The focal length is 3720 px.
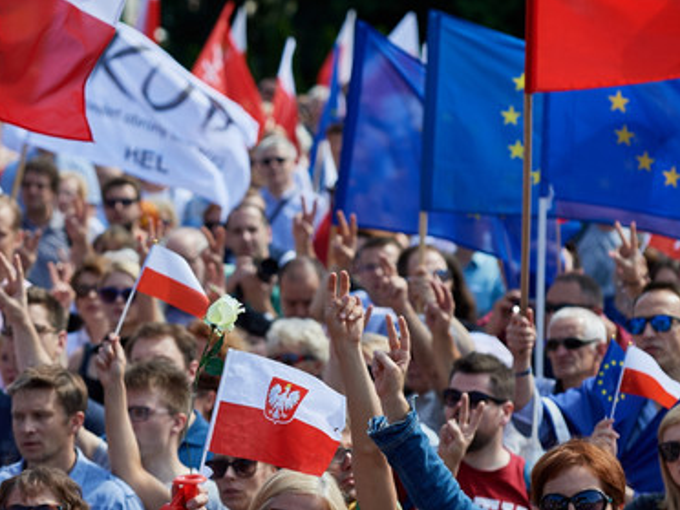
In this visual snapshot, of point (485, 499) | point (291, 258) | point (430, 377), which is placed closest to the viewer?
point (485, 499)

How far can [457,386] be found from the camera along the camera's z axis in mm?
14015

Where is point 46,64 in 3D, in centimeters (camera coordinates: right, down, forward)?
(-117, -76, 1478)

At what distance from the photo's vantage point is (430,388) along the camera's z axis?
1659cm

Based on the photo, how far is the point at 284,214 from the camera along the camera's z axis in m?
24.7

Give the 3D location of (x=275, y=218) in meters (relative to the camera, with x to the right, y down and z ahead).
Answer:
(-0.43, -0.24, 24.72)

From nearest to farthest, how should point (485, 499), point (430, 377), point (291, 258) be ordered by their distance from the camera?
point (485, 499)
point (430, 377)
point (291, 258)

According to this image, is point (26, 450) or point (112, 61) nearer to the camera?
point (26, 450)

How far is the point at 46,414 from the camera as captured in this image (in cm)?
1400

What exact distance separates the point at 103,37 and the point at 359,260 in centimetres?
503

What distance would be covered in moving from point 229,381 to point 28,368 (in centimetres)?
310

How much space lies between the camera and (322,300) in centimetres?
1797

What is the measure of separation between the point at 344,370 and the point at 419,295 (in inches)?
218

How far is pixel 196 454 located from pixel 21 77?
5.90 ft

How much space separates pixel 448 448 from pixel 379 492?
0.72 m

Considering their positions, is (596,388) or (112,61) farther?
(112,61)

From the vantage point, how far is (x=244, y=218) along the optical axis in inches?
832

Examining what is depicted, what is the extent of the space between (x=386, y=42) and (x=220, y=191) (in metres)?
1.37

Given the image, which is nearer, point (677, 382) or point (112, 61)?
point (677, 382)

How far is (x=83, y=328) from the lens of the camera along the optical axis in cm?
1960

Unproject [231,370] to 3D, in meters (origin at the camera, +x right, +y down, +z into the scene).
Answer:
(-0.36, 0.38, 12.19)

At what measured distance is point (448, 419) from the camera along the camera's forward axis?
13.2m

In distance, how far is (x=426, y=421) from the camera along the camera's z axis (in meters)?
16.2
